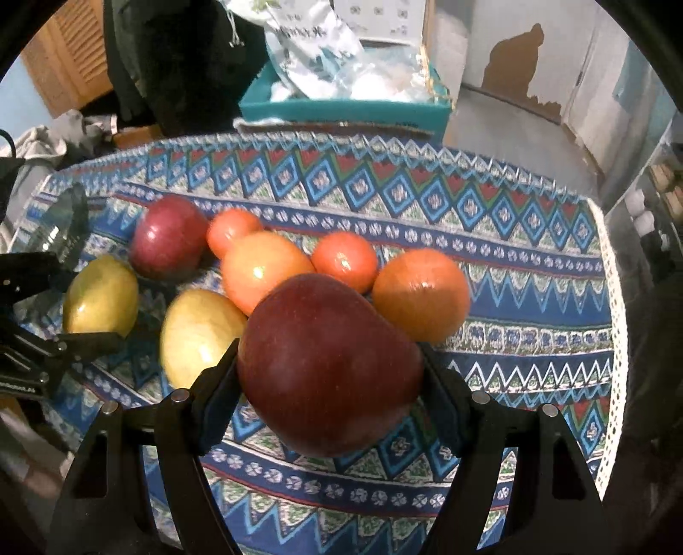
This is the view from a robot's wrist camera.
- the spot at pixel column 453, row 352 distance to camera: 17.2 cm.
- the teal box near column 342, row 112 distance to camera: 35.0 cm.
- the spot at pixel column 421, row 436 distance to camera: 14.8 cm.
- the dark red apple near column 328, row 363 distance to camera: 6.7 cm.
